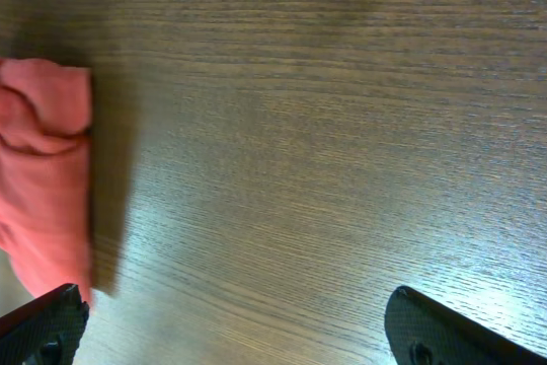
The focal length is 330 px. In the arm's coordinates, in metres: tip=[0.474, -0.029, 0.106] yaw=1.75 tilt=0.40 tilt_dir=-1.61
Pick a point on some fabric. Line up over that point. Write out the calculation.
Fabric: at (2, 111)
Going straight down, the gripper lands at: (309, 181)
Gap right in the image ≈ -0.218 m
Gap up in the image ≈ 0.032 m
Image right, in the arm's axes = (cos(yaw), sin(yaw)) = (cos(1.75), sin(1.75)) = (-0.178, 0.984)
Image up, in the arm's axes = (-sin(yaw), cos(yaw)) = (-0.984, -0.178)
Move = gap right × image right + gap up × image up = -0.218 × (-0.178, 0.984) + 0.032 × (-0.984, -0.178) = (0.007, -0.220) m
Target = tip + move = (0.474, -0.029) + (0.007, -0.220) = (0.481, -0.249) m
Length of the move = √(0.007² + (-0.220)²) = 0.220 m
Lined up before the move (within 0.02 m)? 0.220 ≥ 0.02, so no
